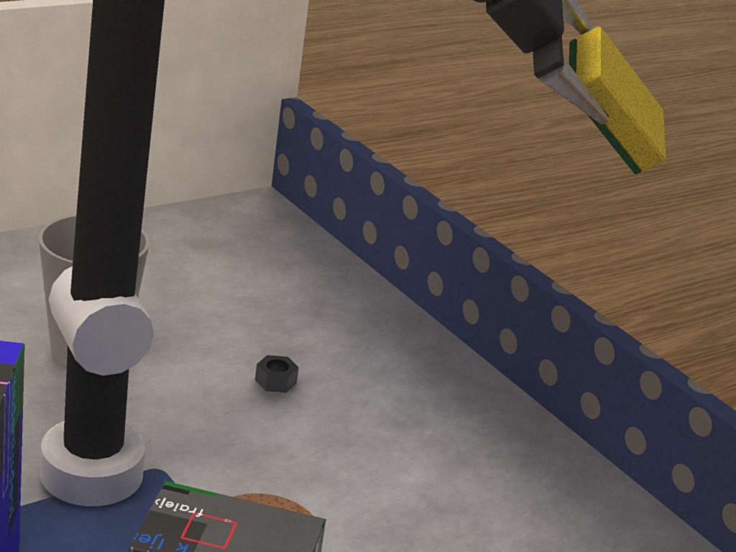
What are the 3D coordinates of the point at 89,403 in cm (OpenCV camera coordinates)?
(-20.4, 9.3, 105.1)

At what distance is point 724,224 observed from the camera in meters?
3.712

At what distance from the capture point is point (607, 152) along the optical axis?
402.9cm

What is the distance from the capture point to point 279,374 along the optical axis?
124.5cm

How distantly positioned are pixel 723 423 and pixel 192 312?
19.84 inches

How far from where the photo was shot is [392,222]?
142.8 centimetres

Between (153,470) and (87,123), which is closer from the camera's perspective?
(87,123)

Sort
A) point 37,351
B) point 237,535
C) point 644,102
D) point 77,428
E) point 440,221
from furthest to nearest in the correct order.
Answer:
point 440,221 → point 37,351 → point 644,102 → point 77,428 → point 237,535

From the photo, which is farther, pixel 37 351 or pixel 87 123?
pixel 37 351

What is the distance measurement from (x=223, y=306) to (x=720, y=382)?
188.1 centimetres

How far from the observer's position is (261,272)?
1.433 m

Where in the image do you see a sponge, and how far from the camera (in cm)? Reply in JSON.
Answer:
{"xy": [620, 100], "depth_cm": 111.2}

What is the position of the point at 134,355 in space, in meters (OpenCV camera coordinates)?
(-0.168, 0.057, 1.031)

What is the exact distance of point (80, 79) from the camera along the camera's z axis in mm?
1400

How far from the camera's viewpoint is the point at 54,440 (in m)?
1.089

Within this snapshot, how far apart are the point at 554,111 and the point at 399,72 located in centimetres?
48.2

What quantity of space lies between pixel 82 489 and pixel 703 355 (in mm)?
2244

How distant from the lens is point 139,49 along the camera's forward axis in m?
0.925
